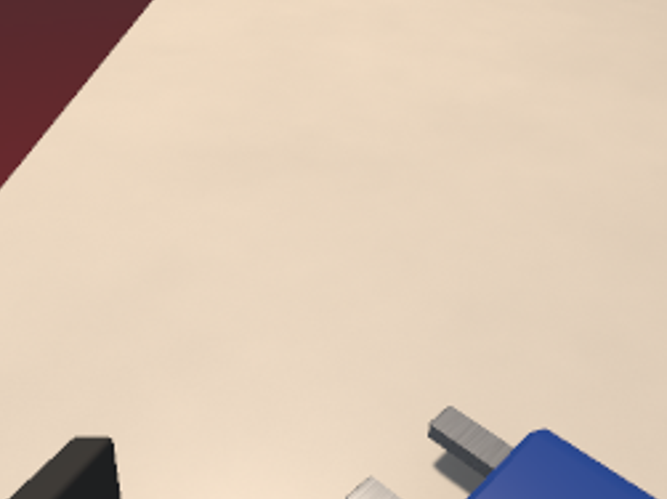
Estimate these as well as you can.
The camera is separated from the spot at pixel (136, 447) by 14 centimeters.
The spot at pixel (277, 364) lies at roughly 16 centimeters from the camera.
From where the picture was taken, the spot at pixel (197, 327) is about 17 centimeters away.
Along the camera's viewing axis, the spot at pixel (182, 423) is 14 centimeters out.
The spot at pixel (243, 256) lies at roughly 19 centimeters from the camera.
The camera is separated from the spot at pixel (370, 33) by 33 centimeters.
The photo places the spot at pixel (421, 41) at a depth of 32 centimeters.
